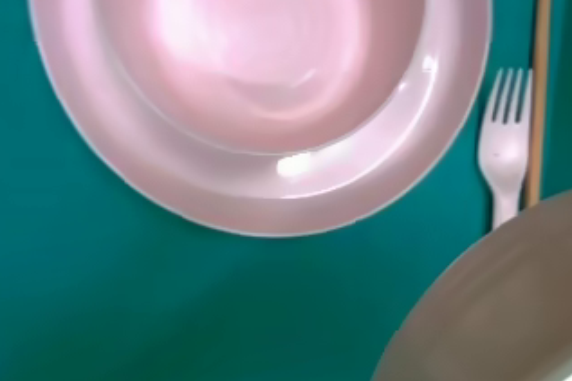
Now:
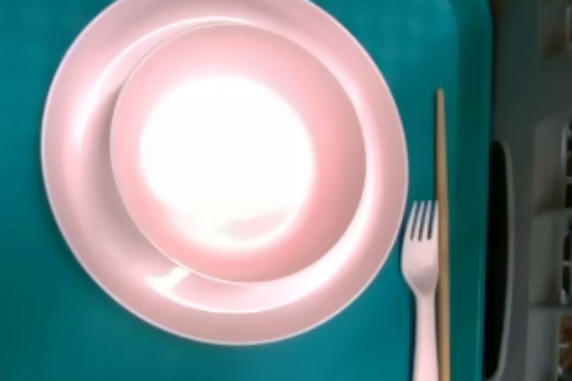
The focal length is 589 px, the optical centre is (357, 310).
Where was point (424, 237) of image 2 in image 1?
[511, 119]
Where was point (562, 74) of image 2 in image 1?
out of view
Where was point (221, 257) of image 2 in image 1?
[248, 130]
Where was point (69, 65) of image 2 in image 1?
out of view
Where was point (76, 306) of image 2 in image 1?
[83, 181]
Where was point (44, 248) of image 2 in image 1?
[47, 111]
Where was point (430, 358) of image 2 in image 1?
hidden
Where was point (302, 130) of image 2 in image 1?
out of view
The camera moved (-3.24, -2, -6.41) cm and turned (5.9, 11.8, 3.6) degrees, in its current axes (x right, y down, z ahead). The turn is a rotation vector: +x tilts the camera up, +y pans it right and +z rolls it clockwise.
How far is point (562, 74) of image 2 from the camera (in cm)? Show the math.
In image 1: out of view, so can't triangulate
Depth: about 31.4 cm
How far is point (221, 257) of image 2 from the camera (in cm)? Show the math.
In image 1: (248, 130)
Lens distortion: small
With the camera's turn undone = (248, 130) rotated by (-5.9, -11.8, -3.6) degrees = (110, 197)
Parallax in x = 110 - 221 = -111 px
Pixels from centre = 110 - 357 = -247 px
Depth = (focal length * move right - pixels from centre * move ahead) / parallax = (589 * (-3.24) - (-247) * (-6.41)) / (-111) = (-1908.36 - 1583.27) / (-111) = -3491.63 / (-111) = 31.5 cm
